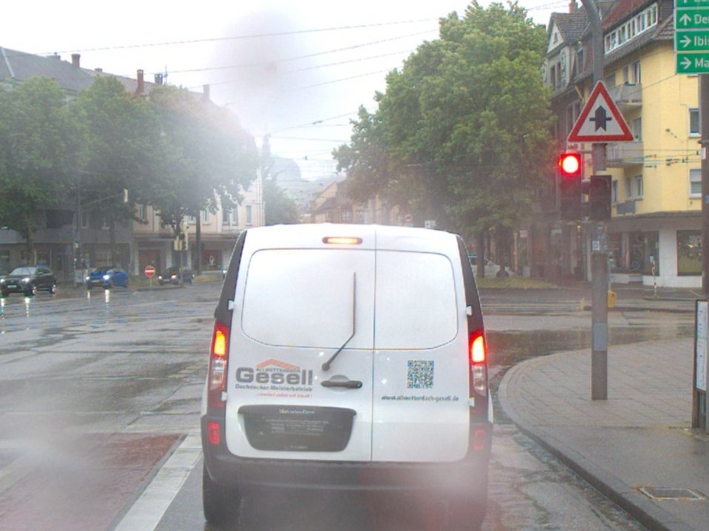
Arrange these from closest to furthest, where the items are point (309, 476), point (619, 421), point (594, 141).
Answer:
point (309, 476)
point (619, 421)
point (594, 141)

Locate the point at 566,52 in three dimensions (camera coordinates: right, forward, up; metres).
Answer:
(2.13, 11.97, 2.04)

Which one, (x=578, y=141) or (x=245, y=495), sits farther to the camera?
(x=578, y=141)

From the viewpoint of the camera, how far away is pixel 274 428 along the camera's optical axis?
681 cm

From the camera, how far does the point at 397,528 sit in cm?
675

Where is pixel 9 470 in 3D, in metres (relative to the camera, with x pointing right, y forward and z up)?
(-2.61, 9.05, -1.49)

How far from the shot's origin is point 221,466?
6809mm

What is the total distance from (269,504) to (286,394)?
1.98 feet

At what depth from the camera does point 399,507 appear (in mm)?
7020

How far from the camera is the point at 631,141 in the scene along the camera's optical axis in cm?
1481

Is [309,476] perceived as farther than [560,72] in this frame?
No

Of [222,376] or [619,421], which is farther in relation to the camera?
[619,421]

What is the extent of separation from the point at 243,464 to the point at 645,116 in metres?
6.68

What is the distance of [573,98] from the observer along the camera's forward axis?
12032 mm

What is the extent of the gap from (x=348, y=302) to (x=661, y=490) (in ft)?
8.93

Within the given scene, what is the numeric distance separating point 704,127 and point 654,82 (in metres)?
0.65

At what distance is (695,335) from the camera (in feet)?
38.5

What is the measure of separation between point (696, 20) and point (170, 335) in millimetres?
6839

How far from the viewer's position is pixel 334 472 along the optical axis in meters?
6.77

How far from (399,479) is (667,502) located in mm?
1941

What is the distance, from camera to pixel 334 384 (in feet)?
22.3

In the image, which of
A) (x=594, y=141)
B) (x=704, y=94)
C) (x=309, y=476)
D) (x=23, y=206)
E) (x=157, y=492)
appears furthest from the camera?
(x=23, y=206)

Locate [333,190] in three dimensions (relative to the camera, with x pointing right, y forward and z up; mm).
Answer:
(-120, 6898, 414)
